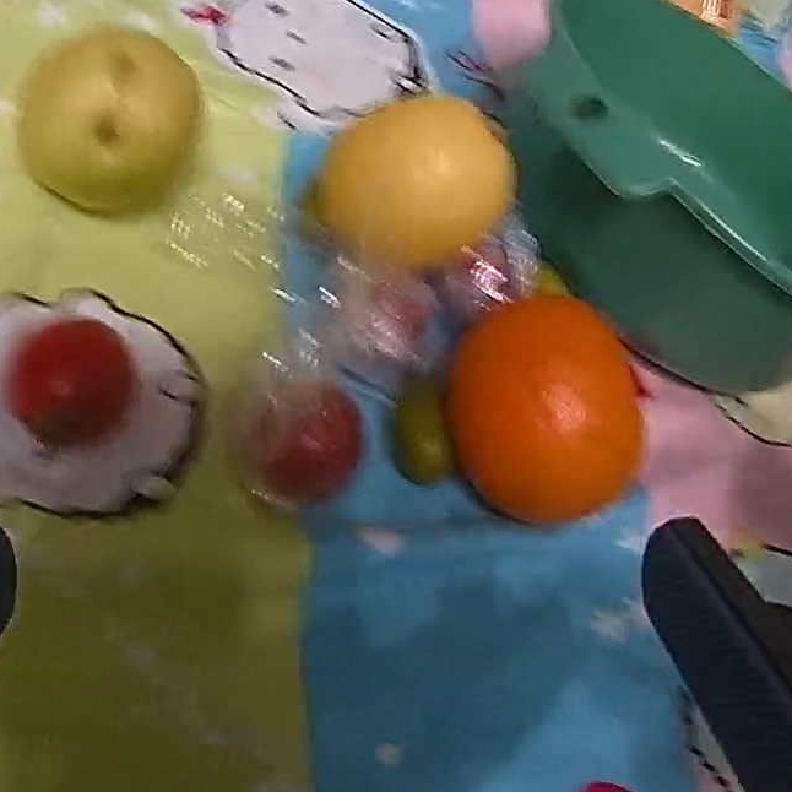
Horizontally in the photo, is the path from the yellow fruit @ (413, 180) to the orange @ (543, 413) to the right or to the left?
Right
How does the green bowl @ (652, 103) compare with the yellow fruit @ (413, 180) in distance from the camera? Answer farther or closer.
Farther
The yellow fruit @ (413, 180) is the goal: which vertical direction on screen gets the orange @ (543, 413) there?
Up
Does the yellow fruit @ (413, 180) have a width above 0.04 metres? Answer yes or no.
Yes
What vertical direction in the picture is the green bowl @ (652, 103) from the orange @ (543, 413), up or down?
Up
